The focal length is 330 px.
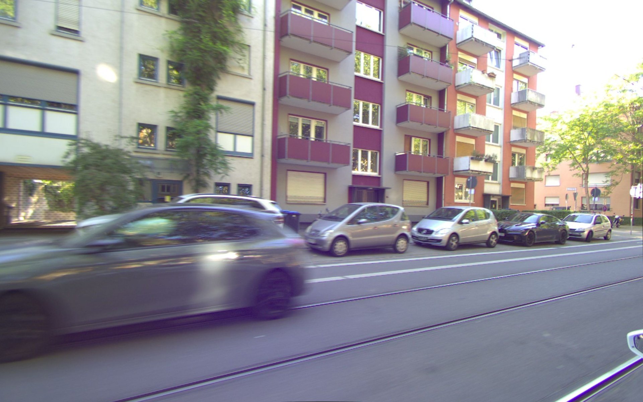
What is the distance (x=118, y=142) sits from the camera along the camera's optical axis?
41.1 feet

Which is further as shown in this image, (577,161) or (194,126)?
(577,161)

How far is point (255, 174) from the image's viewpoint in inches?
603

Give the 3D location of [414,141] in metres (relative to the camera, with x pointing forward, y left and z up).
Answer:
(21.57, -5.92, 3.92)

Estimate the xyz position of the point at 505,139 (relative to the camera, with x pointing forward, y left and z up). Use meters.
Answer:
(25.56, -14.07, 4.75)

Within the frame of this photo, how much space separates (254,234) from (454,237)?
10.1 m

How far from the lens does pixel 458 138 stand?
22676 mm

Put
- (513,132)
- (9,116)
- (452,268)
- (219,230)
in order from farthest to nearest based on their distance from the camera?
(513,132)
(9,116)
(452,268)
(219,230)

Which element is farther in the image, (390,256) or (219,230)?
(390,256)

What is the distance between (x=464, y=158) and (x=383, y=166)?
228 inches

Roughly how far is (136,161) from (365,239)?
7.76m

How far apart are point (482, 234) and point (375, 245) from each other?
16.3 ft

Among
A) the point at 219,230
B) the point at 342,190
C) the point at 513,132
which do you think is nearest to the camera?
the point at 219,230

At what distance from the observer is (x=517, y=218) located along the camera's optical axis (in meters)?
15.1

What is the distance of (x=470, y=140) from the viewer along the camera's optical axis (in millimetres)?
23391

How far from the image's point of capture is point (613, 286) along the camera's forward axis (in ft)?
20.4

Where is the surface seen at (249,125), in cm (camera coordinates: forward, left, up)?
(1518, 341, 345)

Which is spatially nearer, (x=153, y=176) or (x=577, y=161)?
(x=153, y=176)

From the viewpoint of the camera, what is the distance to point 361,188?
19360 mm

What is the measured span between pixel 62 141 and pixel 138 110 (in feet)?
8.98

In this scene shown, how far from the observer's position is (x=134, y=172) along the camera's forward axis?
12.8 metres

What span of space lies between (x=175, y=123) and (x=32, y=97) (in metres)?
4.56

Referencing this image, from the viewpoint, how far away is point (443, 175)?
72.1 ft
